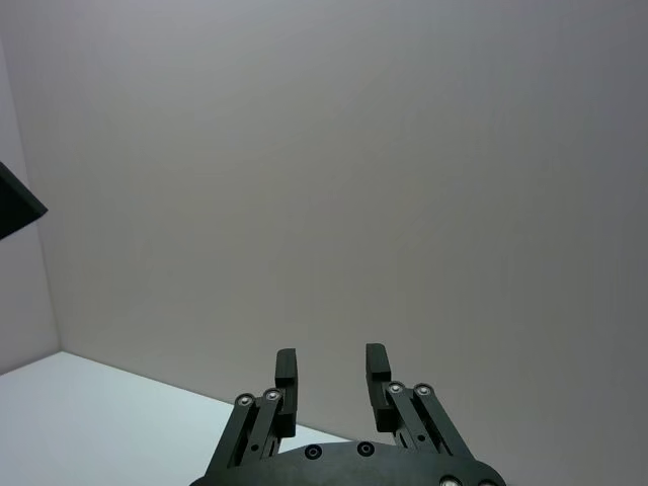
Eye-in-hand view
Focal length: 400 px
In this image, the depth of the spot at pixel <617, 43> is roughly 302mm.
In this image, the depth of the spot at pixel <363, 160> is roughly 416mm.
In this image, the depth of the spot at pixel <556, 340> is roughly 362mm.
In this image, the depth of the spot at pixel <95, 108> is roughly 586mm.
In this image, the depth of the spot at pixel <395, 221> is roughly 413mm.
